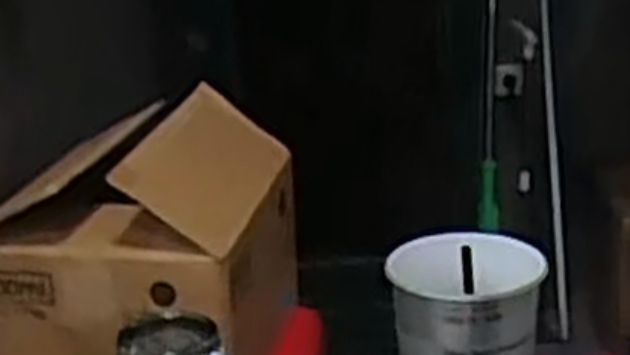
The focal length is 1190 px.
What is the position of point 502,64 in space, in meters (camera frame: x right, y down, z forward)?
(0.464, -0.282, 2.938)

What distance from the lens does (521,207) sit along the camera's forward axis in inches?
113.60

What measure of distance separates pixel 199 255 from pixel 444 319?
62.0 centimetres

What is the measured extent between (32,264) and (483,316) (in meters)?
0.694

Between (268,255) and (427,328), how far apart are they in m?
0.861

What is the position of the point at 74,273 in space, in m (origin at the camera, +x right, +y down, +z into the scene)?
(-0.237, 0.097, 1.221)

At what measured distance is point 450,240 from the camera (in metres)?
0.682

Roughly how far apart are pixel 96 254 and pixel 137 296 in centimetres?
6.0

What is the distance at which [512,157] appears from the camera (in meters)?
2.831

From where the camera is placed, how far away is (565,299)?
9.161ft

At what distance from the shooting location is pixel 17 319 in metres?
1.225

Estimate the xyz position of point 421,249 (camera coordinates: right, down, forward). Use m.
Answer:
(0.060, 0.041, 0.671)

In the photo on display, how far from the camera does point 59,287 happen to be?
1222mm

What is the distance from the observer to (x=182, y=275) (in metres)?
1.221

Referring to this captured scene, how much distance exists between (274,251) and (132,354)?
2.737ft

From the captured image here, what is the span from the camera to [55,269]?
1.218 m

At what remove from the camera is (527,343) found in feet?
2.086
